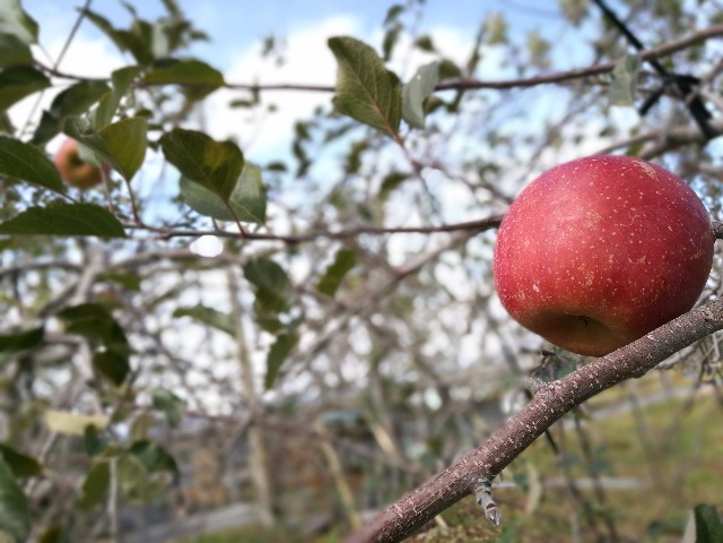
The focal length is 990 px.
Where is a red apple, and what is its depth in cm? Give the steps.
Pixel: (603, 253)
Edge pixels: (497, 287), (707, 217)
Size in the image = √((707 − 497)² + (287 − 217)²) = 221 px
True size ≈ 9.9 cm
Depth = focal length × true size ÷ size in the image = 990 × 9.9 ÷ 221 = 44.3 cm
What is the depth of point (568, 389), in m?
0.37
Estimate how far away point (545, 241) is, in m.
0.45
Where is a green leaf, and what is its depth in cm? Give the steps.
Pixel: (366, 86)
Edge pixels: (338, 37), (393, 135)
Size in the image = √((393 − 338)² + (135 − 37)²) = 112 px
True size ≈ 6.2 cm
Depth = focal length × true size ÷ size in the image = 990 × 6.2 ÷ 112 = 54.8 cm
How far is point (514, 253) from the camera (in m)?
0.46
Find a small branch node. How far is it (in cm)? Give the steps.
Pixel: (487, 500)
Edge pixels: (479, 479), (496, 525)
Size in the image = √((496 − 479)² + (525 − 479)²) = 49 px
True size ≈ 1.8 cm
Depth = focal length × true size ÷ size in the image = 990 × 1.8 ÷ 49 = 36.4 cm
